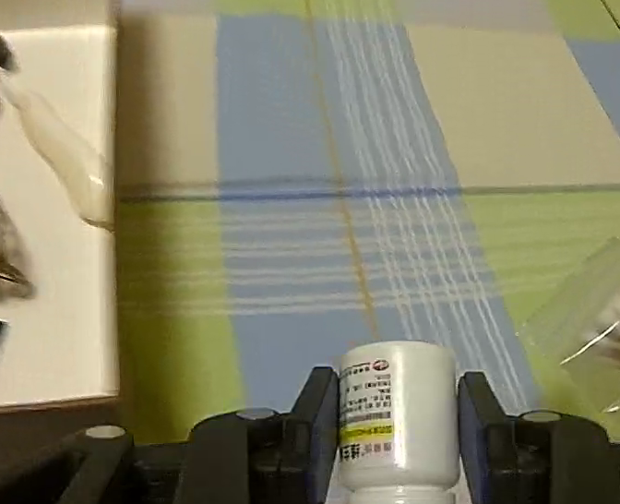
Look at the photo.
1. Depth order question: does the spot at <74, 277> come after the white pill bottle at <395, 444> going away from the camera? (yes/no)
Yes.
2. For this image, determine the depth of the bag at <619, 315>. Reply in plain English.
From the lens, the bag at <619, 315> is about 199 millimeters away.
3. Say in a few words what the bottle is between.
The two gripper fingers
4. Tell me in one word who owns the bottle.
Unknown
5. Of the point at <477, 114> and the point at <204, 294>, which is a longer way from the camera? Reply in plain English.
Comparing the point at <477, 114> with the point at <204, 294>, the object at greater depth is the point at <477, 114>.
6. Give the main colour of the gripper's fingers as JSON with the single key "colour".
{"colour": "black"}
